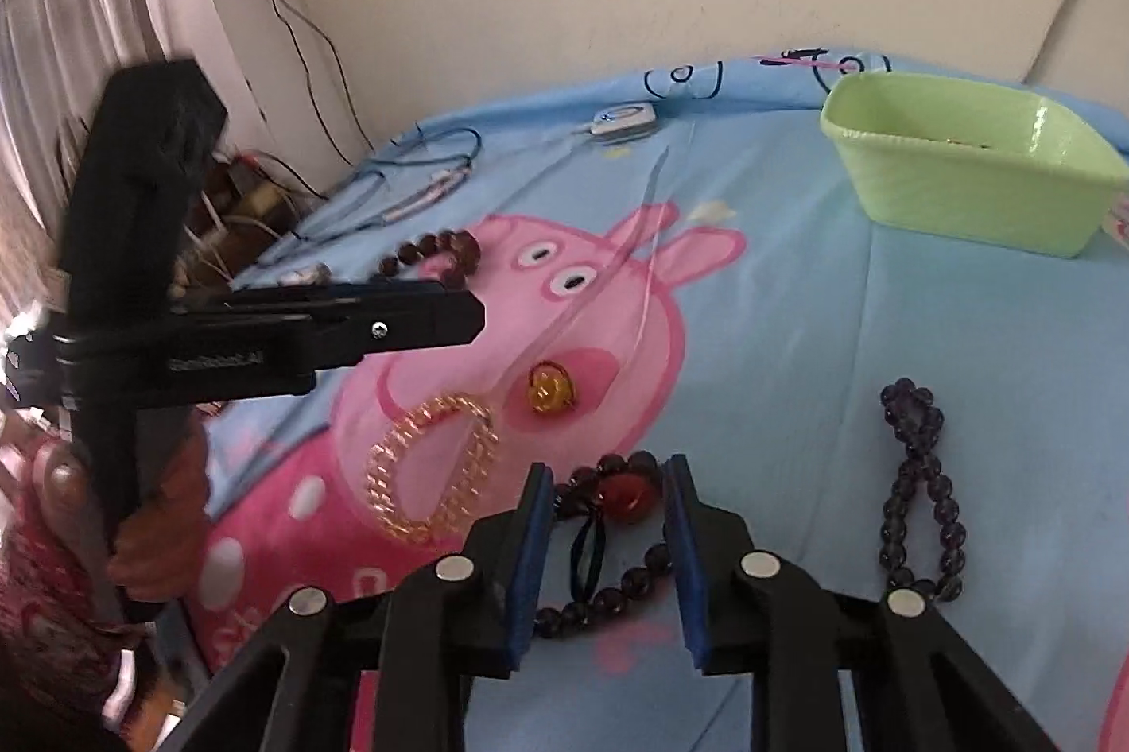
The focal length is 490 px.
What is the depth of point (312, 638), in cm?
5.2
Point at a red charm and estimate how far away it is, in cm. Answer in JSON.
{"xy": [626, 496], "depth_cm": 14.2}
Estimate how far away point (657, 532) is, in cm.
13.8
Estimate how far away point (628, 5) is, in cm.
39.9
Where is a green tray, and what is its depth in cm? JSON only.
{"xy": [940, 156], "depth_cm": 16.2}
